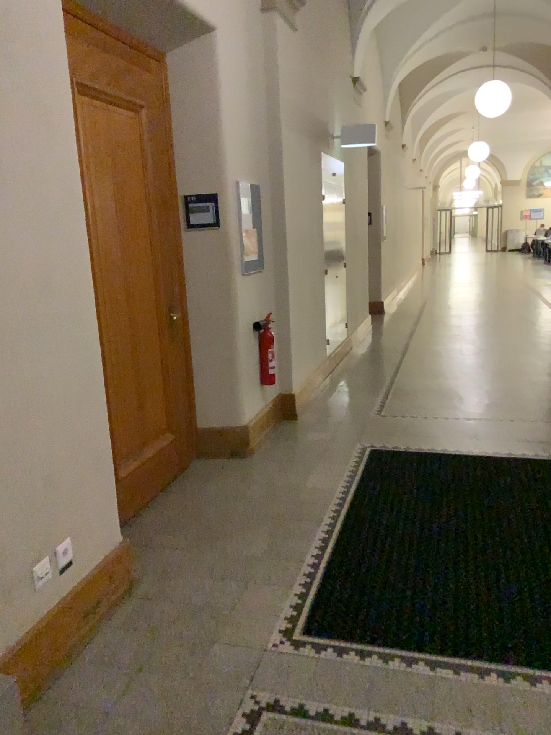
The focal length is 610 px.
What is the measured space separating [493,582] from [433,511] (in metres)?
0.66

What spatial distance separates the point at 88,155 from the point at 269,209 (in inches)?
74.4

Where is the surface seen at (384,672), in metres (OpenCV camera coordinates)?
(0.37, 1.05, 2.05)

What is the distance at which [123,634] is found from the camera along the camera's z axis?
2328 millimetres

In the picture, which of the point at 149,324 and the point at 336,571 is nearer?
the point at 336,571

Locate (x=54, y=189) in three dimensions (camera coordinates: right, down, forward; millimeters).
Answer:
(-771, -596, 2133)

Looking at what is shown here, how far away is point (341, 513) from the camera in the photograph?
3.20m

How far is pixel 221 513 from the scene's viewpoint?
3297mm

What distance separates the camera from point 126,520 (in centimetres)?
321

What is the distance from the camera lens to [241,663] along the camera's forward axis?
6.99 feet

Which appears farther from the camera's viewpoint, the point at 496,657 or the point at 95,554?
the point at 95,554

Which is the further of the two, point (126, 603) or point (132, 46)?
point (132, 46)

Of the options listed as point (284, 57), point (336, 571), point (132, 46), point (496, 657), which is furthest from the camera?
point (284, 57)

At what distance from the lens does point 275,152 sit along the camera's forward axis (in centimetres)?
457

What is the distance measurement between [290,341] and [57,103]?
3026 mm

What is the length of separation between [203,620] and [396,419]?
268 cm

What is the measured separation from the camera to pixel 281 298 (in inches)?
188

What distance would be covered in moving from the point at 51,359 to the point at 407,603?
65.5 inches

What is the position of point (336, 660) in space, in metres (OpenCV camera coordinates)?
(0.21, 1.05, 2.11)

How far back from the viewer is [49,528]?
2143 mm

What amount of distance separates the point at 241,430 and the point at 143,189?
1.69 metres

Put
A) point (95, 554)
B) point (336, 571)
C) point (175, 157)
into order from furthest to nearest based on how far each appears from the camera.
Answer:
point (175, 157) → point (336, 571) → point (95, 554)

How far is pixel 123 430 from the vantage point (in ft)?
10.6
